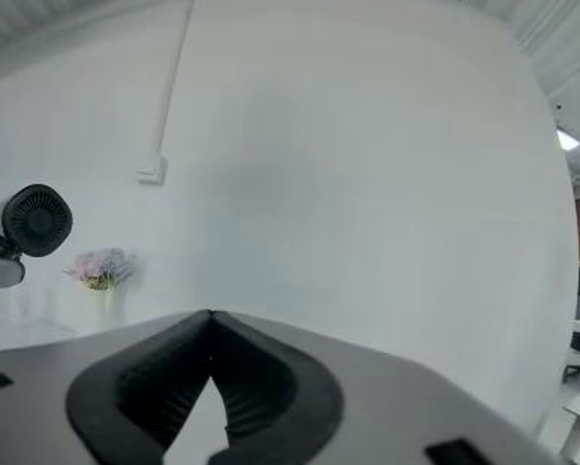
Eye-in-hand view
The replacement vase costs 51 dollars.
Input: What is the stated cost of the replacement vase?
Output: The replacement vase costs 51 dollars.
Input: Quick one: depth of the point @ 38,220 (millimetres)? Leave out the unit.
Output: 124
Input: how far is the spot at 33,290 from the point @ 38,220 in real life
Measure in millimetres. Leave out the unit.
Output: 826
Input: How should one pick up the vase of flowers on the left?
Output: Grip the vase gently around its body and keep it upright so that the flowers are not crushed.
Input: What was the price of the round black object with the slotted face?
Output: The photo cannot show that.
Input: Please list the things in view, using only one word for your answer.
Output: Flowers
